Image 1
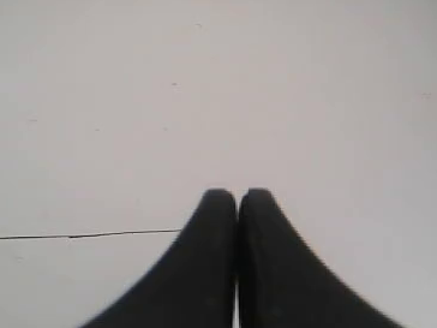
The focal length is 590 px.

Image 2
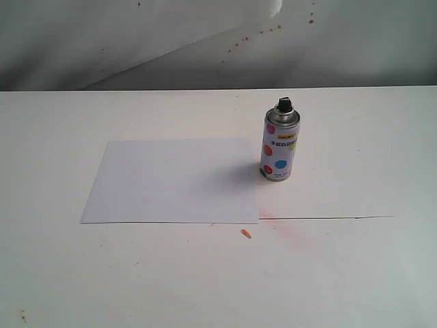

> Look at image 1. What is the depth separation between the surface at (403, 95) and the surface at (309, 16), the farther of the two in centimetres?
Relative to the surface at (403, 95), the surface at (309, 16) is further back by 11.0 cm.
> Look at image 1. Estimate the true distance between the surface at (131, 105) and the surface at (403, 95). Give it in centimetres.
Taking depth into account, the surface at (131, 105) and the surface at (403, 95) are 22.2 cm apart.
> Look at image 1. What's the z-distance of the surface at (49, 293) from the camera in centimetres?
The surface at (49, 293) sits 32.4 cm from the camera.
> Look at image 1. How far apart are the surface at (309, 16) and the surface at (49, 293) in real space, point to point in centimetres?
distance from the surface at (309, 16) to the surface at (49, 293) is roughly 39.1 cm
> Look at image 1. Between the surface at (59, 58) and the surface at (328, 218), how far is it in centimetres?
As the crow flies, the surface at (328, 218) to the surface at (59, 58) is 27.7 cm.
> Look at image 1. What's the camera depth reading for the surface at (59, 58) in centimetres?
Looking through the camera, the surface at (59, 58) is about 50.9 cm away.
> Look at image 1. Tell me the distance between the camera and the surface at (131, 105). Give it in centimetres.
The depth at the surface at (131, 105) is 45.8 cm.
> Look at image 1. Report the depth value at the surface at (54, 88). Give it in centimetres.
The camera is separated from the surface at (54, 88) by 47.3 cm.
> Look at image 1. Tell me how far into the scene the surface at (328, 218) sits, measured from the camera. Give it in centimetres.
Along the camera's viewing axis, the surface at (328, 218) is 37.3 cm out.
